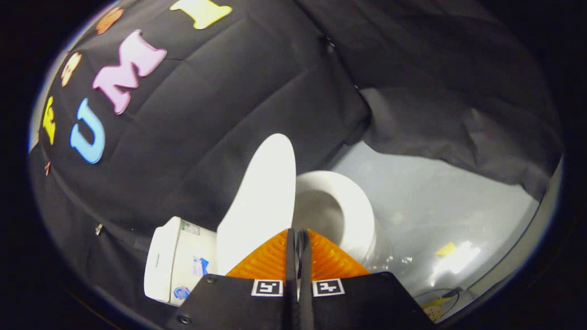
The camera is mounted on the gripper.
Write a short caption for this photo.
A gripper with orange fingers reaches towards a white toilet with its lid up, in front of black cloth decorated with colourful letters.
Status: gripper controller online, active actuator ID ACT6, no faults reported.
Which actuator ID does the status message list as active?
The active actuator ID is ACT6.
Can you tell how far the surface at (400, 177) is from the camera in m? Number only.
0.694
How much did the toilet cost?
Can't tell from the photo.
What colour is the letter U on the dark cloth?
The letter U is blue.
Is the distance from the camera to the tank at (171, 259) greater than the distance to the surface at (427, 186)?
No.
